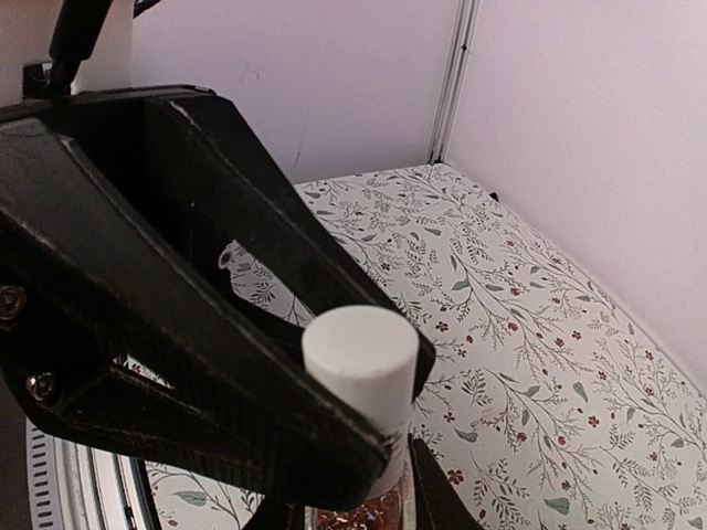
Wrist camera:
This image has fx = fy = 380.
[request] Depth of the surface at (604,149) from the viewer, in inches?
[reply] 20.5
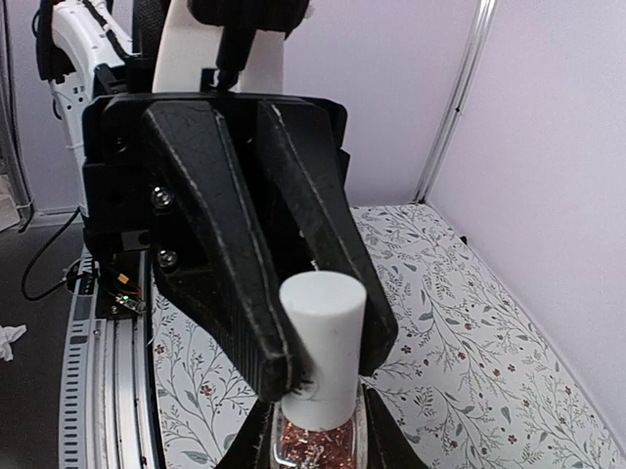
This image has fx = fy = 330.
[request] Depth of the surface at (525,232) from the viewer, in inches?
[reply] 24.9
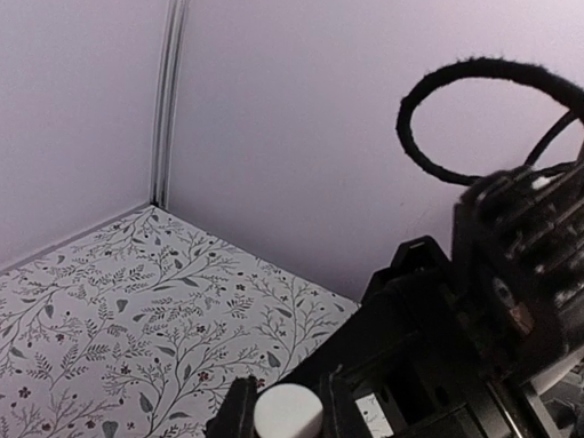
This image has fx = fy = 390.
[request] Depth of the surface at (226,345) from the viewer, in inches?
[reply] 21.7
